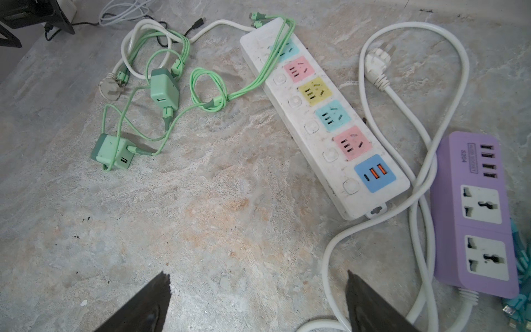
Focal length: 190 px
Question: For the white three-pin plug and the white power strip located at x=324, y=120, which is farther from the gripper's fingertips?
Answer: The white three-pin plug.

Question: In the wrist camera's frame, what's the left/right, up/down and forward/back translation from the white three-pin plug located at x=377, y=64 to the purple power strip located at x=477, y=212? Answer in centimetres.
Answer: Right by 5.9 cm / down by 18.3 cm / back by 6.9 cm.

